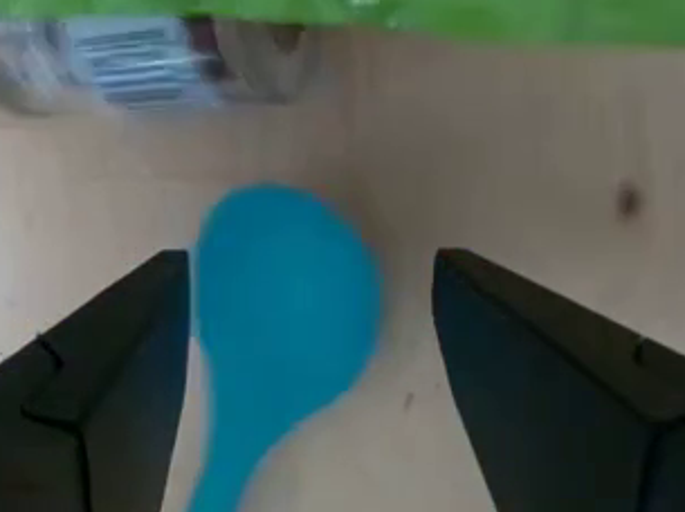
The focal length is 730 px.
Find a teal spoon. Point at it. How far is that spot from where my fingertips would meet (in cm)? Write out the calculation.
Where the fingertips would meet: at (310, 277), depth ≈ 10.9 cm
Teal spoon: at (281, 315), depth ≈ 14.0 cm
Forward = object depth − fingertip depth = 14.0 − 10.9 = 3.1 cm
Right of the fingertips ≈ -0.2 cm
Down from the fingertips ≈ 1.2 cm
Distance = √(forward² + right² + down²) = √(3.1² + (-0.2)² + 1.2²) = 3.3 cm
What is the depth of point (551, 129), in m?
0.118
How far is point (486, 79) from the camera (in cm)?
12.1
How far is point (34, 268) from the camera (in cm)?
16.3
